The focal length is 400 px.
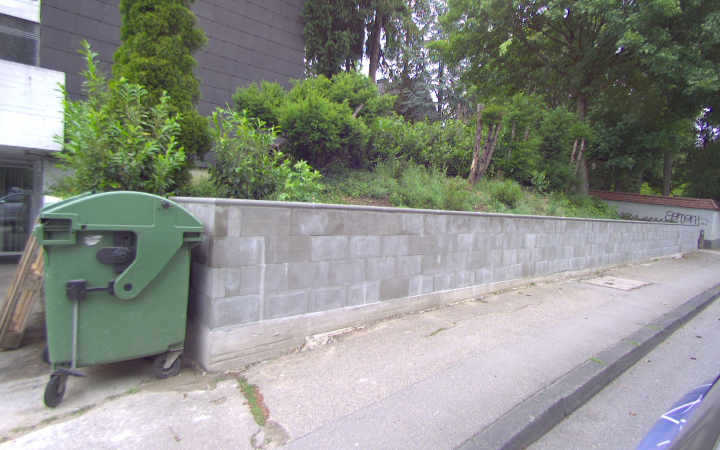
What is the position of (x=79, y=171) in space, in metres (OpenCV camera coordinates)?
(-2.82, -0.52, 3.95)

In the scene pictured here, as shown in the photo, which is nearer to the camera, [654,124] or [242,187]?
[242,187]

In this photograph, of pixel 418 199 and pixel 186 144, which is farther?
pixel 418 199

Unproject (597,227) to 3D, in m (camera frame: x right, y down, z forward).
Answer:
(5.44, 0.04, 9.12)

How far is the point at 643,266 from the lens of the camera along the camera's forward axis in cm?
1040

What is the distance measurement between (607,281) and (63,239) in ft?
28.5

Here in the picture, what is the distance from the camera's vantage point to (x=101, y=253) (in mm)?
2717

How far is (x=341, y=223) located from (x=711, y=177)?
2411 centimetres

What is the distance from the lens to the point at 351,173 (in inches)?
302

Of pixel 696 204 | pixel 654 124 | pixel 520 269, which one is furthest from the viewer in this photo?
pixel 696 204

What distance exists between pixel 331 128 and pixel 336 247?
267 centimetres

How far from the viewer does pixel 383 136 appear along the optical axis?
9.69 meters

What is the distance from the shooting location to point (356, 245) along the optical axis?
14.2 feet

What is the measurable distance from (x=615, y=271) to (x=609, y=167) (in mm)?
11058

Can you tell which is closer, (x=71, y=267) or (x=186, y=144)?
(x=71, y=267)

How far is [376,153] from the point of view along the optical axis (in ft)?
31.4

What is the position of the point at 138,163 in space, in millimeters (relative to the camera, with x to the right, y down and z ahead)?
(-2316, -623, 4118)

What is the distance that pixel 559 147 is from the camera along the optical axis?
13327 millimetres

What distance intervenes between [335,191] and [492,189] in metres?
4.87

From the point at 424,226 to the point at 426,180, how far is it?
3754mm

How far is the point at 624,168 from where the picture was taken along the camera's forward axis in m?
18.1

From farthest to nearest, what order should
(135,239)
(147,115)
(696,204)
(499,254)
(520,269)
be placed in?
(696,204) > (520,269) > (499,254) > (147,115) > (135,239)

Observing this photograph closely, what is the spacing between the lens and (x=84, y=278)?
270cm
